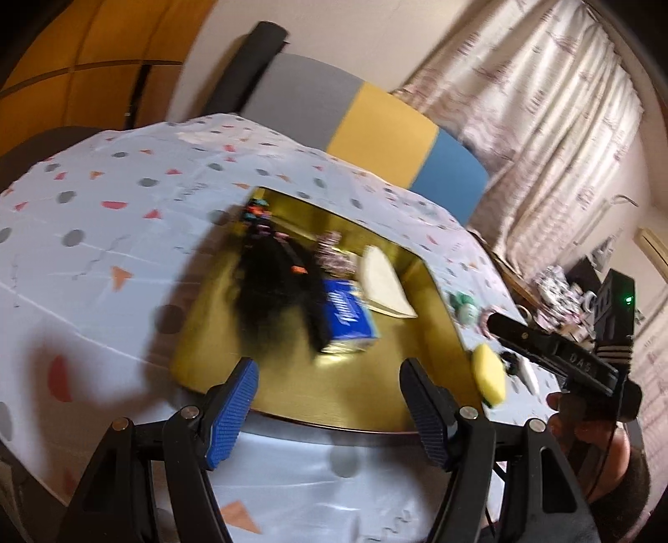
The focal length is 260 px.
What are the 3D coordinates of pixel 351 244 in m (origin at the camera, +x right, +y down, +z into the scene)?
(0.035, -0.070, 0.376)

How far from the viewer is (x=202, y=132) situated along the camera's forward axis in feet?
1.704

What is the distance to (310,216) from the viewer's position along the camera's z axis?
1.138 feet

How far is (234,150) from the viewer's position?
0.477 m

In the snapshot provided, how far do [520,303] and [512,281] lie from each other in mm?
287

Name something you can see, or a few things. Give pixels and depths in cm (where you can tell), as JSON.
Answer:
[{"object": "pale tablecloth", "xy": [105, 234]}, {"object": "folded cream cloth", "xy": [384, 284], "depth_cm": 33.4}, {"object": "blue tissue pack", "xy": [349, 320], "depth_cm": 23.8}, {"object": "gold tray", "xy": [376, 389], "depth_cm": 23.8}]

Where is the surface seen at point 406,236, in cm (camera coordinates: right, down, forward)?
(20.0, -14.1, 62.6)

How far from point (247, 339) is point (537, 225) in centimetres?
169.5

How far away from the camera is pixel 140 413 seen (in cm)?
12.5

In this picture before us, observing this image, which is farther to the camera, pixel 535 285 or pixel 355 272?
pixel 535 285

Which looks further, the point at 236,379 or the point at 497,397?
the point at 497,397

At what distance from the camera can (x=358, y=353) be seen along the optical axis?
25.9 cm

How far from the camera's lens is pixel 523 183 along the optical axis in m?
0.973

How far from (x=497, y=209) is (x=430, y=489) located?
141.8 centimetres

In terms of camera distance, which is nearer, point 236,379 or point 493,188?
point 236,379

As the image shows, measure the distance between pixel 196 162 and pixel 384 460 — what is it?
20.36 inches

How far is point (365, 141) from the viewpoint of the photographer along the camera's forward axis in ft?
2.934

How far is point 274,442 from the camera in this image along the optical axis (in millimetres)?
160
